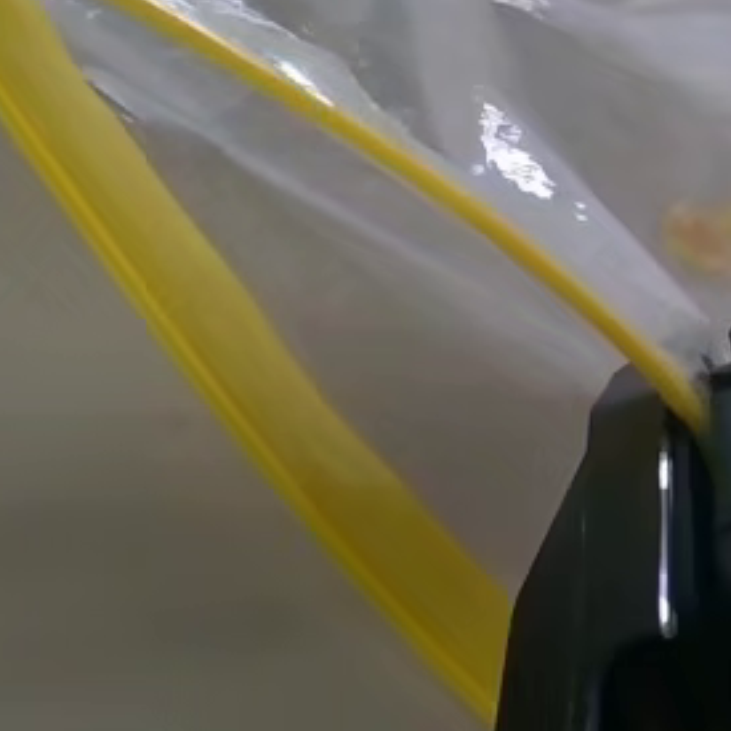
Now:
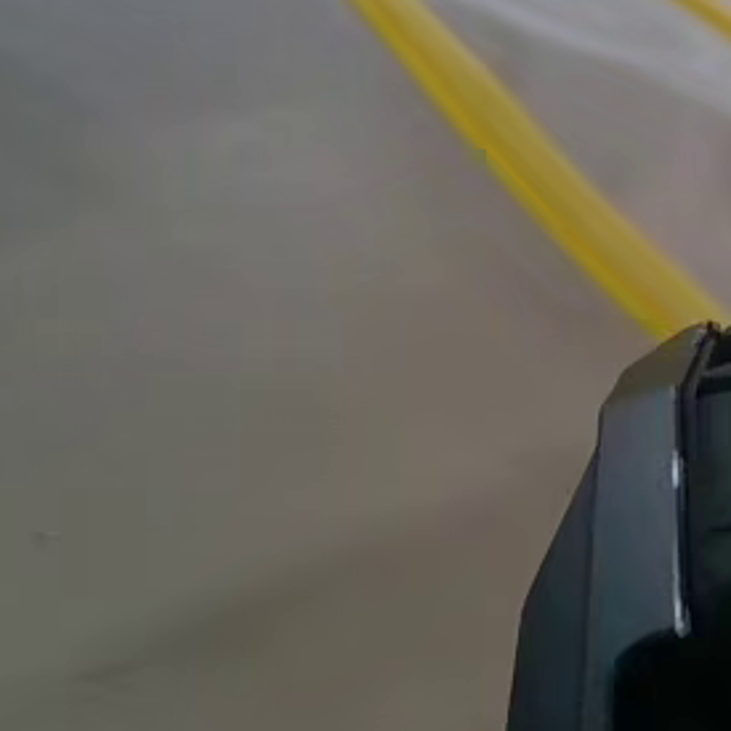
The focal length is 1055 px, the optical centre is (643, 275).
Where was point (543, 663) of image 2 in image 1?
on the gripper
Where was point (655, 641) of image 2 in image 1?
on the gripper
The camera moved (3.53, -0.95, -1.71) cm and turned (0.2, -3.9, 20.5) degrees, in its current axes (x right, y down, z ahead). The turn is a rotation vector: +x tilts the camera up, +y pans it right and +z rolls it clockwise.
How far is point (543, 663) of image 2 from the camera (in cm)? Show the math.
In image 1: it moves with the camera, so can't triangulate
Depth ~ 6.4 cm
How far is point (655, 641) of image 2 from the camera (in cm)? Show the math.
In image 1: it moves with the camera, so can't triangulate
Depth ~ 6.2 cm
